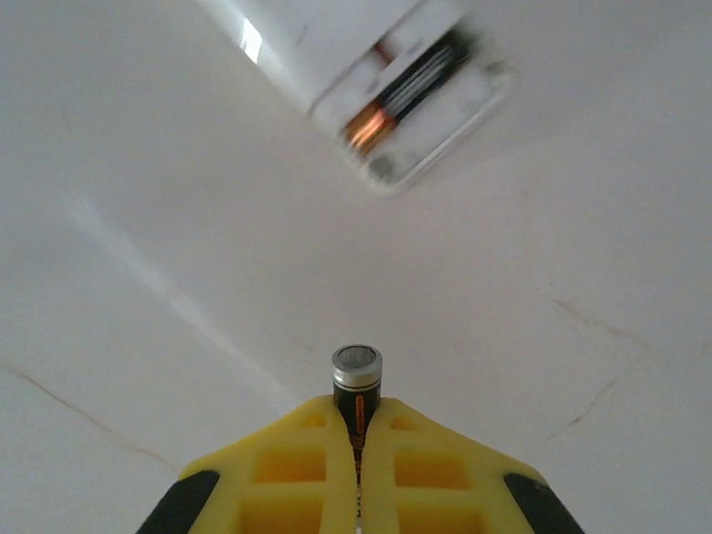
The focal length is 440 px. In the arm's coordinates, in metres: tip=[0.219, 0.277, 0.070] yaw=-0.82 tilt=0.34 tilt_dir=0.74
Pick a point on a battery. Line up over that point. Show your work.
Battery: at (357, 364)
Going straight down, the gripper lands at: (358, 345)
Error right in the picture ≈ -0.001 m
Error up in the picture ≈ 0.018 m (measured in the arm's xy plane; from this camera angle, the point appears below the landing spot)
Picture right, in the arm's axes = (cos(yaw), sin(yaw)) = (cos(-0.82), sin(-0.82)) = (0.682, -0.731)
Picture up, in the arm's axes = (-sin(yaw), cos(yaw)) = (0.731, 0.682)
Move = error right × picture right + error up × picture up = -0.001 × (0.682, -0.731) + 0.018 × (0.731, 0.682) = (0.012, 0.013) m
Goal = tip + move = (0.219, 0.277) + (0.012, 0.013) = (0.231, 0.290) m
Length of the move = √(0.012² + 0.013²) = 0.018 m
Lined up already (within 0.02 m)? 0.018 < 0.02, so yes
